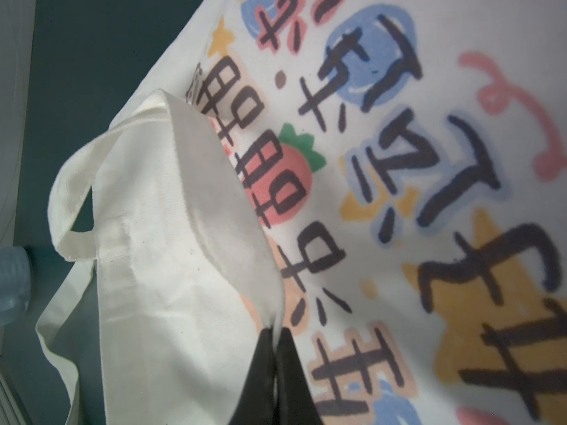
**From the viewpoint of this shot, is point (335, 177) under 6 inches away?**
Yep.

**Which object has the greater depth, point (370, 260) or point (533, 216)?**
It's point (370, 260).

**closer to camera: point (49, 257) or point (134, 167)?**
Going with point (134, 167).

